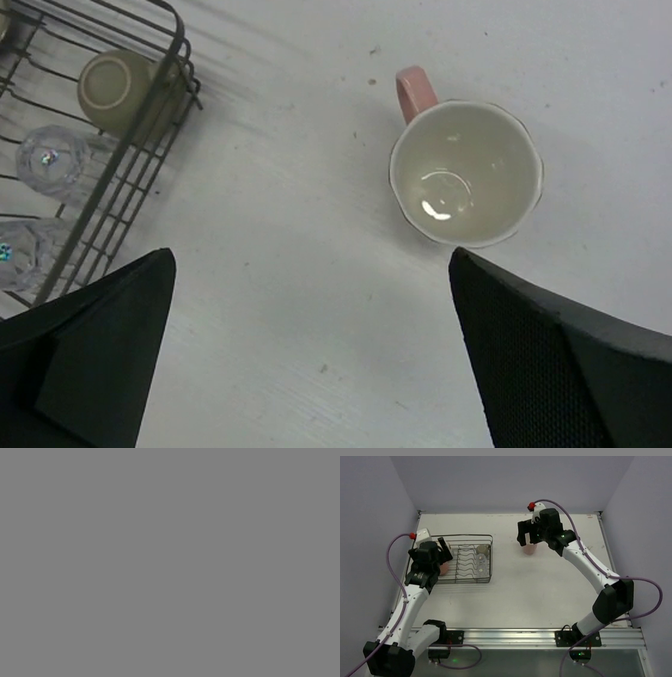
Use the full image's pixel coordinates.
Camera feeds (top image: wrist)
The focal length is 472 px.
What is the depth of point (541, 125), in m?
0.364
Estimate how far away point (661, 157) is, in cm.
34.9
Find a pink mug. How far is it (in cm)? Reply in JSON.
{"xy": [465, 174], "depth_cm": 31.6}
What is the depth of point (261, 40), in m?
0.409
